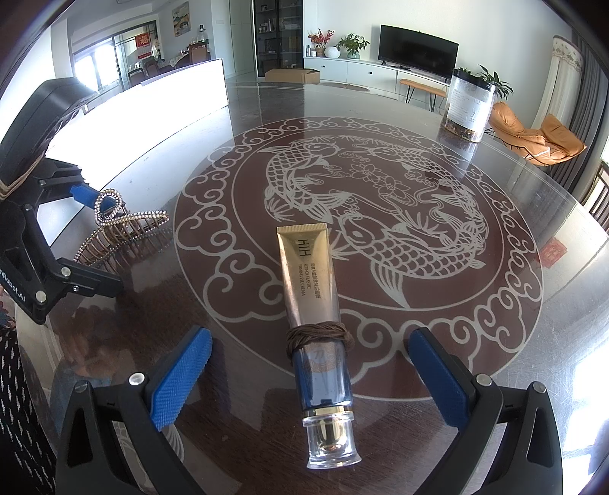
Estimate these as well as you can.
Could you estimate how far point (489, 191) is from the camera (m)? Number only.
0.206

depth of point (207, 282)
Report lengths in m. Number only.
0.139

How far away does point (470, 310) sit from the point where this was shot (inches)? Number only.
4.9

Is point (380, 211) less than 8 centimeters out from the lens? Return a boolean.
false

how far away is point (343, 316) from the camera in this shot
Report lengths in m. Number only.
0.126

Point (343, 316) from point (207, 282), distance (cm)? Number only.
8.6

